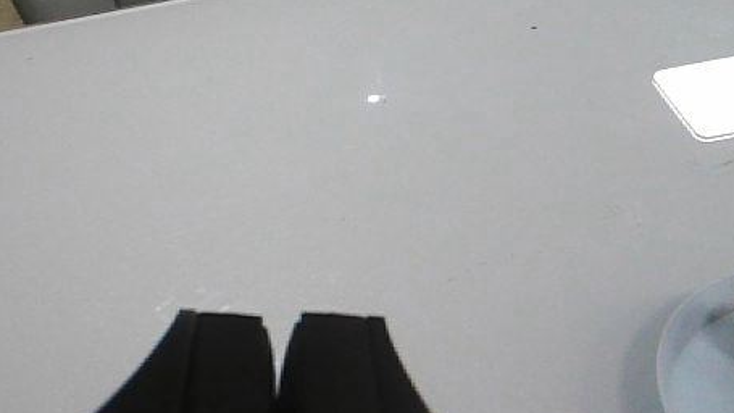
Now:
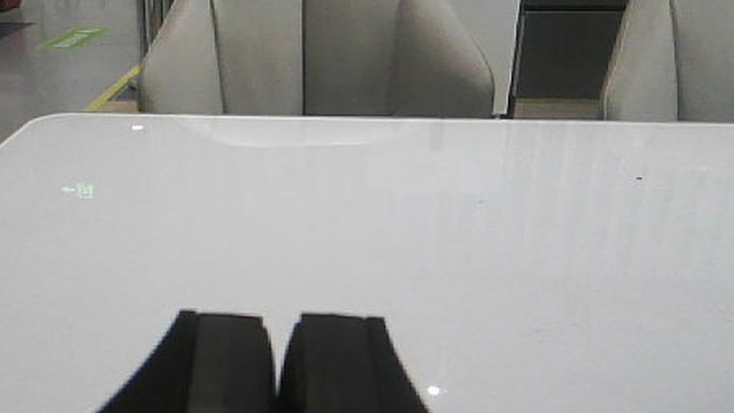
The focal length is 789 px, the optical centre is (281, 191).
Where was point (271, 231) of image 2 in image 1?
[189, 190]
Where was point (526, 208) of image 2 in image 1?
[428, 101]
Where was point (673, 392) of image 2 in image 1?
[570, 329]
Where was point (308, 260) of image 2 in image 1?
[232, 226]
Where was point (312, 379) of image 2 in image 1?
on the gripper
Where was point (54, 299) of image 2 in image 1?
[2, 337]
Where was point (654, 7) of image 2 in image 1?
out of view
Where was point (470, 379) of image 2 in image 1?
hidden
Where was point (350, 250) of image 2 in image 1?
[269, 203]
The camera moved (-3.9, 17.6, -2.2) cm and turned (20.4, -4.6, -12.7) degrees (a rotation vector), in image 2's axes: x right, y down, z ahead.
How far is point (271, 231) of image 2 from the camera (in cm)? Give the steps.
Match in image 1: (189, 190)
Lens distortion: small
Corrected for the turn = (189, 190) rotated by (-20.4, 4.6, 12.7) degrees = (219, 465)
Shift in y = 465 − 231 = 234 px
Pixels from centre = 465 − 191 = 274 px
Depth = (focal length × move down − pixels from centre × move ahead) ÷ shift = (789 × 17.6 − 274 × (-2.2)) ÷ 234 = (13886.4 − (-602.8)) ÷ 234 = 14489.2 ÷ 234 = 61.9 cm
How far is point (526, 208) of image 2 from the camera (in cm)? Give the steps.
Match in image 1: (428, 101)
Lens distortion: small
Corrected for the turn = (428, 101) rotated by (-20.4, 4.6, 12.7) degrees = (485, 429)
Shift in y = 429 − 208 = 221 px
Pixels from centre = 429 − 191 = 238 px
Depth = (focal length × move down − pixels from centre × move ahead) ÷ shift = (789 × 17.6 − 238 × (-2.2)) ÷ 221 = (13886.4 − (-523.6)) ÷ 221 = 14410 ÷ 221 = 65.2 cm
